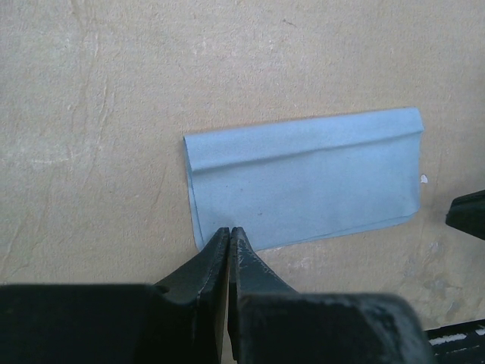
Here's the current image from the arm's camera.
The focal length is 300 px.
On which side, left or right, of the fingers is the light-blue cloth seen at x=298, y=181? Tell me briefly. right
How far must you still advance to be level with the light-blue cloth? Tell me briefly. 2.9cm from the fingertips.
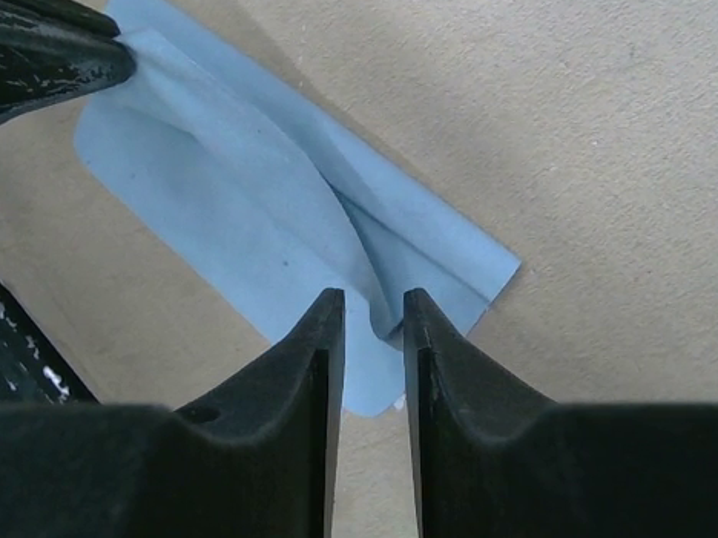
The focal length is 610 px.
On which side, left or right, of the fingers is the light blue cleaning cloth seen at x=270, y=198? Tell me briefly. left
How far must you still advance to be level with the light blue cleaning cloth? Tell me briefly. 3.4cm from the fingertips.
